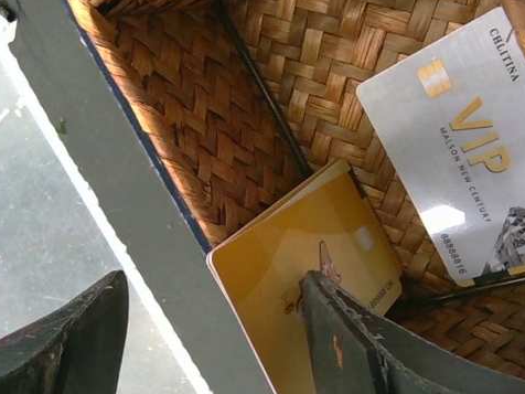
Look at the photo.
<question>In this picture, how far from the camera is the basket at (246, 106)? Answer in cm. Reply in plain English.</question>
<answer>Roughly 18.7 cm from the viewpoint.</answer>
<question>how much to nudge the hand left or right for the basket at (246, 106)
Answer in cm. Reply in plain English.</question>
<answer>Probably 1.1 cm to the right.</answer>
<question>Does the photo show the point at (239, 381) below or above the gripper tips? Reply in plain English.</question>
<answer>The point at (239, 381) appears below the gripper tips in the photo.</answer>
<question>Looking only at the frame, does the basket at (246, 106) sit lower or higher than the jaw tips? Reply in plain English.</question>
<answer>In the frame, the basket at (246, 106) appears higher than the jaw tips.</answer>
